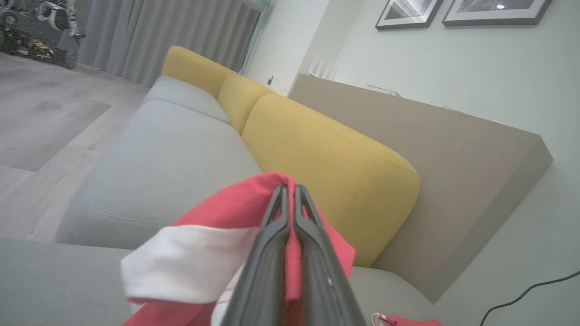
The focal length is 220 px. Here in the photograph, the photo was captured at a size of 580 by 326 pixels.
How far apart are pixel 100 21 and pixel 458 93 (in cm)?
368.7

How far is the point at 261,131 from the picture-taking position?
125.5cm

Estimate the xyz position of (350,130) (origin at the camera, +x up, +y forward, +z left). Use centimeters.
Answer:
(15.8, 82.1, -22.2)

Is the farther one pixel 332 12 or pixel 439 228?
pixel 332 12

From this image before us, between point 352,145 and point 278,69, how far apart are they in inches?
67.00

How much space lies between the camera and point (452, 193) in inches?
26.95

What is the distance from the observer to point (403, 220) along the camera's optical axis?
2.450 ft

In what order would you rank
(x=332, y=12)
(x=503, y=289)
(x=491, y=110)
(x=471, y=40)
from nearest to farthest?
(x=503, y=289), (x=491, y=110), (x=471, y=40), (x=332, y=12)

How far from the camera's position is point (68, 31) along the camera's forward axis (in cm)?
212.3

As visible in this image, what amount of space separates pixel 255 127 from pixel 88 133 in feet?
3.264

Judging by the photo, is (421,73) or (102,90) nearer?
(421,73)

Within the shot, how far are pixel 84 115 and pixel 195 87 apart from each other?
3.617 ft

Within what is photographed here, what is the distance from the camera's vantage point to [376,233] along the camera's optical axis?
0.714m

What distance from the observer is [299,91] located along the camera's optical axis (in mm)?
1697

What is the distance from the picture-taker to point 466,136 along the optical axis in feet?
2.261

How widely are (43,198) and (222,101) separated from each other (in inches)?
66.48

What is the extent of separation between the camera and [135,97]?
2.325 m

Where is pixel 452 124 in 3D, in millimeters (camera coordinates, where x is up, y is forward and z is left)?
(164, 733, -547)

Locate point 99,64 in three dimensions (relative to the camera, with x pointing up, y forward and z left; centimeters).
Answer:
(136.6, 267.2, 239.6)

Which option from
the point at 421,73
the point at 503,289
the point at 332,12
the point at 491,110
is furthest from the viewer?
the point at 332,12

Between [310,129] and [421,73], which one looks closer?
[310,129]

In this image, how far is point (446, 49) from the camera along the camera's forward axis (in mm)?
1105

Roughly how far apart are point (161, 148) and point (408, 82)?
1293 millimetres
